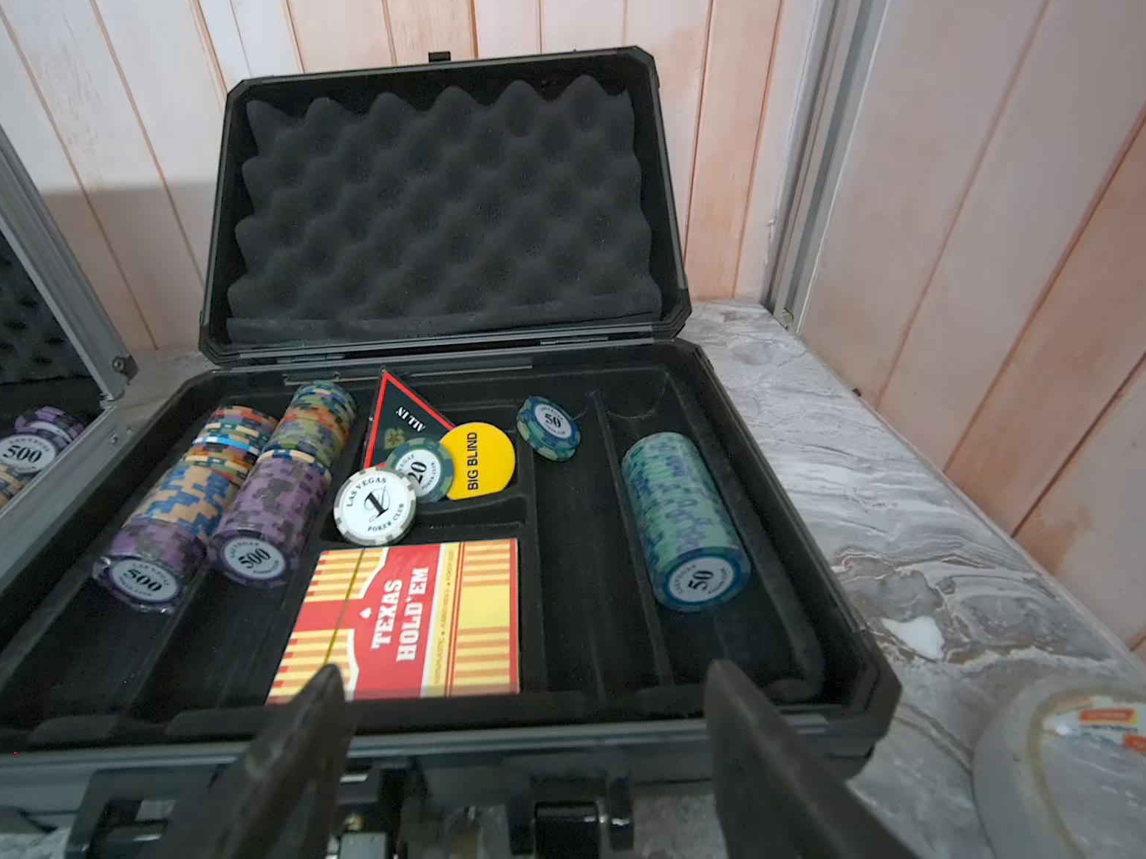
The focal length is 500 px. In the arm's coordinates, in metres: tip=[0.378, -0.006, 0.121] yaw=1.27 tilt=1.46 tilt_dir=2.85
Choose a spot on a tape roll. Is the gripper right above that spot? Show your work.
Tape roll: pixel (1116, 763)
Where the gripper would land: (553, 853)
Error right in the picture ~ 0.191 m
Error up in the picture ~ 0.031 m
Picture right, in the arm's axes = (cos(yaw), sin(yaw)) = (cos(1.27), sin(1.27)) = (0.296, 0.955)
Picture up, in the arm's axes = (-sin(yaw), cos(yaw)) = (-0.955, 0.296)
Move = error right * picture right + error up * picture up = 0.191 * (0.296, 0.955) + 0.031 * (-0.955, 0.296) = (0.027, 0.192) m
Goal = tip + move = (0.378, -0.006) + (0.027, 0.192) = (0.405, 0.186) m
Distance to move = sqrt(0.027**2 + 0.192**2) = 0.194 m
Lined up (within 0.02 m)? 0.194 >= 0.02, so no
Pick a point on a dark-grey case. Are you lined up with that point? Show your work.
Dark-grey case: pixel (440, 204)
Where the gripper would land: (553, 853)
Error right in the picture ~ -0.069 m
Error up in the picture ~ 0.342 m
Picture right, in the arm's axes = (cos(yaw), sin(yaw)) = (cos(1.27), sin(1.27)) = (0.296, 0.955)
Picture up, in the arm's axes = (-sin(yaw), cos(yaw)) = (-0.955, 0.296)
Move = error right * picture right + error up * picture up = -0.069 * (0.296, 0.955) + 0.342 * (-0.955, 0.296) = (-0.347, 0.035) m
Goal = tip + move = (0.378, -0.006) + (-0.347, 0.035) = (0.031, 0.029) m
Distance to move = sqrt((-0.347)**2 + 0.035**2) = 0.349 m
Lined up (within 0.02 m)? 0.349 >= 0.02, so no
